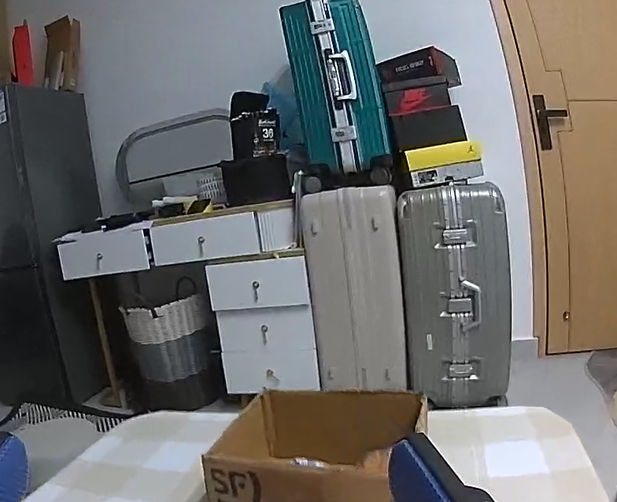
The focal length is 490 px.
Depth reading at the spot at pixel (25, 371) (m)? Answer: 2.20 metres.
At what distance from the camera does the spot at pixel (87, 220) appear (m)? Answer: 2.46 metres.
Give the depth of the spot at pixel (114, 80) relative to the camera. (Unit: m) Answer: 2.48 metres.
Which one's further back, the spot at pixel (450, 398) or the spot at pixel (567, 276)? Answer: The spot at pixel (567, 276).
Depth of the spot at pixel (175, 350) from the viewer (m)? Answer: 2.01 metres.
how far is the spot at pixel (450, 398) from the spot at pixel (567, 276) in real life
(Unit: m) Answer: 1.03 metres.
